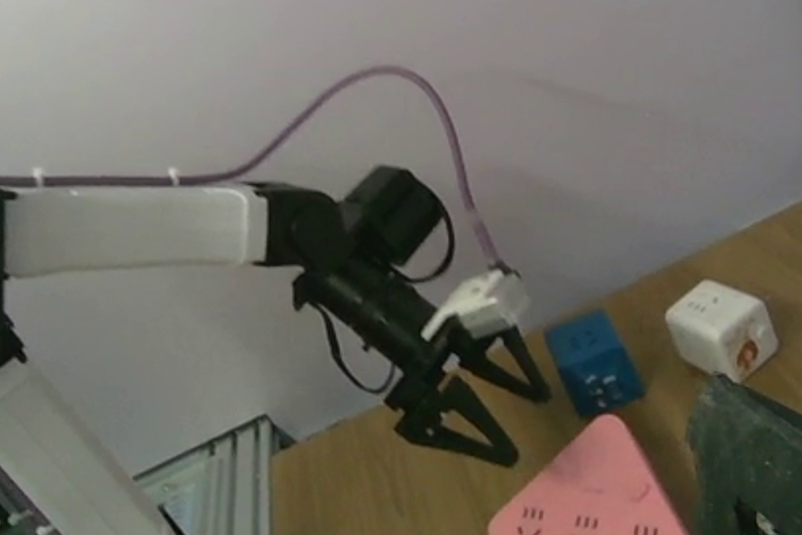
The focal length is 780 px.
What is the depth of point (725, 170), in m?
0.824
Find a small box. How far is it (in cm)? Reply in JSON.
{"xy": [723, 332], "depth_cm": 60.8}
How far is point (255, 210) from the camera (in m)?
0.545
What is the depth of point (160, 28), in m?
0.727
